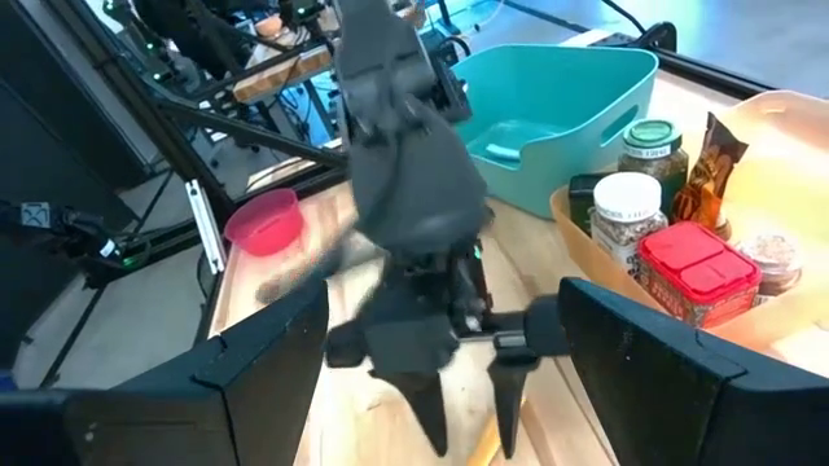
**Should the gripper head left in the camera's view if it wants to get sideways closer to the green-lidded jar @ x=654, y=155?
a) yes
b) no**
b

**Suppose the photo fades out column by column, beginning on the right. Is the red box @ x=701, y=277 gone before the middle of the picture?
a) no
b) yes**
b

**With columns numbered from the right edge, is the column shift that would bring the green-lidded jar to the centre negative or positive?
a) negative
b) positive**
b

